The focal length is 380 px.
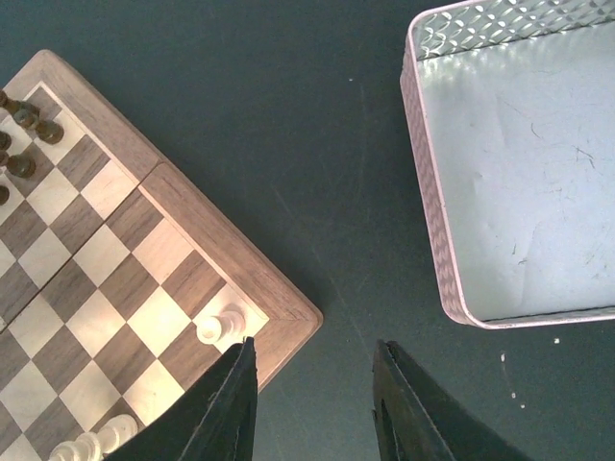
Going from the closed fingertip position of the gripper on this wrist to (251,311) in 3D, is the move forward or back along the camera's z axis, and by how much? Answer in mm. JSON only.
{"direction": "forward", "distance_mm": 119}

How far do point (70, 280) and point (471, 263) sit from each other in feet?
0.813

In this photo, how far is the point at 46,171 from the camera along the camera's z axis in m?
0.256

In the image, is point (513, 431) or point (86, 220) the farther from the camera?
point (86, 220)

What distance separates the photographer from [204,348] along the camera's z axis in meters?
0.216

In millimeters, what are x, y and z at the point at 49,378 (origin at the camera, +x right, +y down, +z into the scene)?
(-156, 90, 228)

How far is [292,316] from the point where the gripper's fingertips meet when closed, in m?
0.116

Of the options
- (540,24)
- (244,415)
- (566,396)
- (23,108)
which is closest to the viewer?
(244,415)

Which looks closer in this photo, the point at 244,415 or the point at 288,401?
the point at 244,415

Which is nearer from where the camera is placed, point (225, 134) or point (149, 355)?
point (149, 355)

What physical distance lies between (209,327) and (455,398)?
143mm

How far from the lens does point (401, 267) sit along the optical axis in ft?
0.753

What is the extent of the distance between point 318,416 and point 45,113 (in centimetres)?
27.7

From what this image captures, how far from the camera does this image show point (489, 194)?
22.5cm

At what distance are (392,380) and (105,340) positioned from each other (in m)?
0.210

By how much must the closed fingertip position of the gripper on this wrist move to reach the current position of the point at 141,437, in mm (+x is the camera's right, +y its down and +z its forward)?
(-26, -4, -42)

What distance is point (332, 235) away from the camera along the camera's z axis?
24.0 cm

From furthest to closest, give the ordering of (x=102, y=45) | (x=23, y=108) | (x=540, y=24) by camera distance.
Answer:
(x=102, y=45) → (x=23, y=108) → (x=540, y=24)

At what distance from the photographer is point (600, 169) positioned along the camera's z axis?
217 millimetres

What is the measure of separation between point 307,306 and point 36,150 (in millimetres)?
219

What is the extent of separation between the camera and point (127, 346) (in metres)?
0.224

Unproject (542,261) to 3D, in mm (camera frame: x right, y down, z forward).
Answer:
(137, 17, 213)

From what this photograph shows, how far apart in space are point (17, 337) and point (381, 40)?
1.015 ft

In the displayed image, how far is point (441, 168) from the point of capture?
233 millimetres

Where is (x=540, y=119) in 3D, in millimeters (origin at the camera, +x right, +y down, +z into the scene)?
(145, -68, 227)

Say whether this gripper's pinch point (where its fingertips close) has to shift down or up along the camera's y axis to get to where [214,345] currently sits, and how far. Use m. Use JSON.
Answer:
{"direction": "down", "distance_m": 0.032}

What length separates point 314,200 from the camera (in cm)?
24.6
